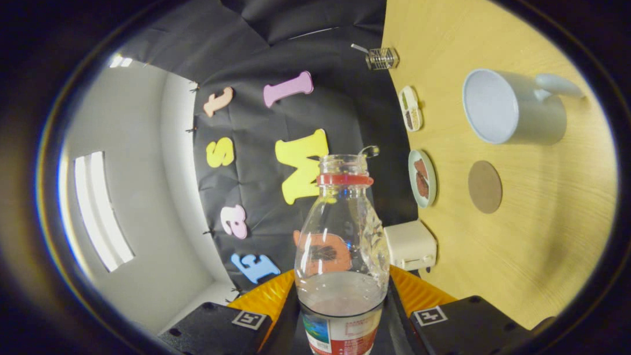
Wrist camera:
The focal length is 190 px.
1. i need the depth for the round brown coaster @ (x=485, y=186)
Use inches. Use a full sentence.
Looking through the camera, the round brown coaster @ (x=485, y=186) is about 8.0 inches away.
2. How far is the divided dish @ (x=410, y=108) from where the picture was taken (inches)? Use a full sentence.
Relative to the camera, the divided dish @ (x=410, y=108) sits at a depth of 20.7 inches.
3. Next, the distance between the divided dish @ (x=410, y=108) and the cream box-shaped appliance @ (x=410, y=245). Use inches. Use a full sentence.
The distance separating the divided dish @ (x=410, y=108) and the cream box-shaped appliance @ (x=410, y=245) is roughly 19.3 inches.
